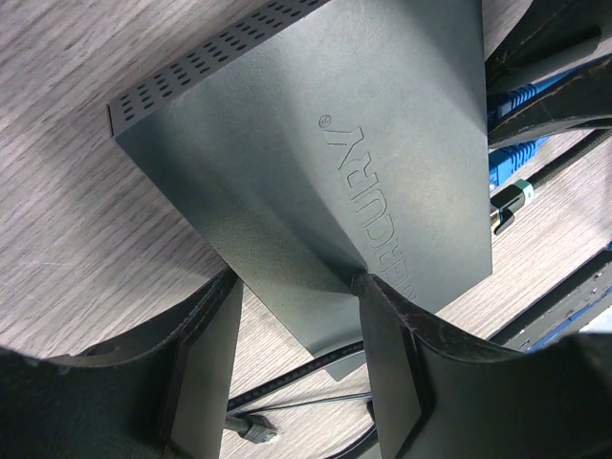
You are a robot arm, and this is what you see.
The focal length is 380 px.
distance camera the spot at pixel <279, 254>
Depth: 12.2 centimeters.

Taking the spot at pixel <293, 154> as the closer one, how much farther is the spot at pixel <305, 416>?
15.1 centimeters, approximately.

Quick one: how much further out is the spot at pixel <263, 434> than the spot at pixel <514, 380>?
17.8 centimeters, approximately.

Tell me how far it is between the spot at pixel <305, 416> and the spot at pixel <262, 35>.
Looks like 23.9 centimeters.

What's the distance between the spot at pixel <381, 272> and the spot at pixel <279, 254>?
Roughly 5.0 centimeters.

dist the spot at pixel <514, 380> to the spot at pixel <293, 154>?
Approximately 7.5 centimeters.

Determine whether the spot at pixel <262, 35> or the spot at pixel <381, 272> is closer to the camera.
Closer: the spot at pixel <262, 35>

